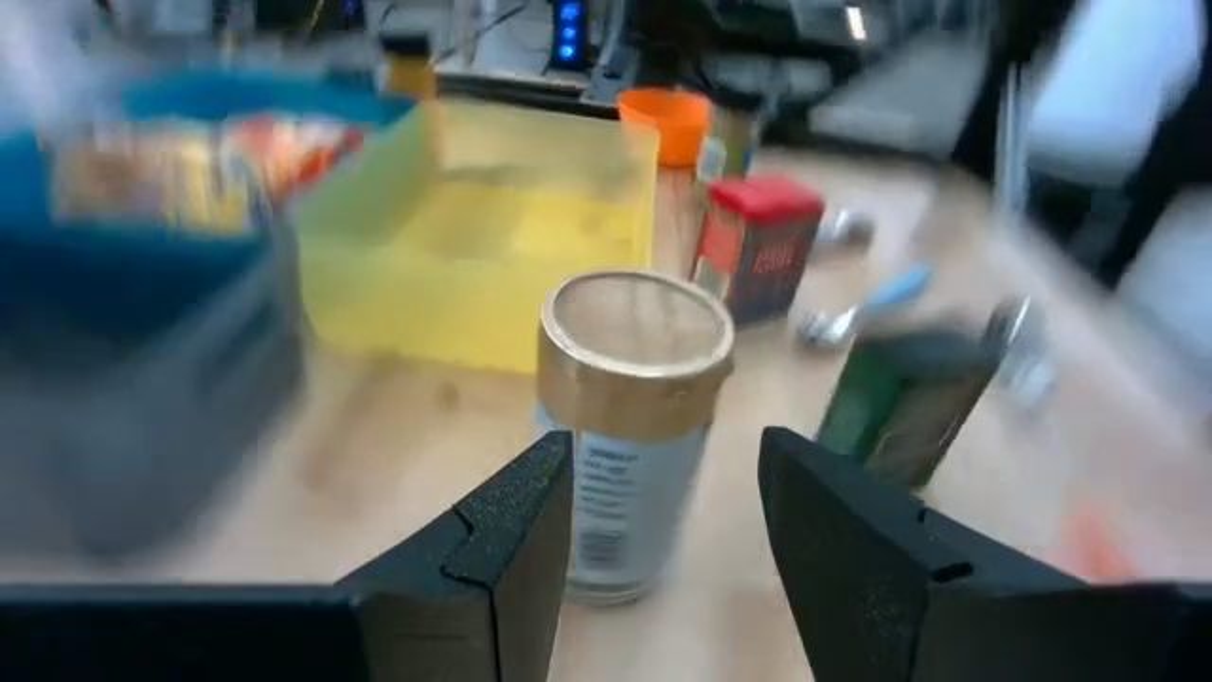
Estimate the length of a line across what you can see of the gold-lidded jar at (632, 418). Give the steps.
Actual size ≈ 12.1 cm
Edges: (624, 600), (639, 269)
Apparent size = √((639 - 624)² + (600 - 269)²) = 331 px
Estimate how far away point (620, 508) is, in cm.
19.5
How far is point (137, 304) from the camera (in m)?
0.30
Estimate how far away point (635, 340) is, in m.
0.18
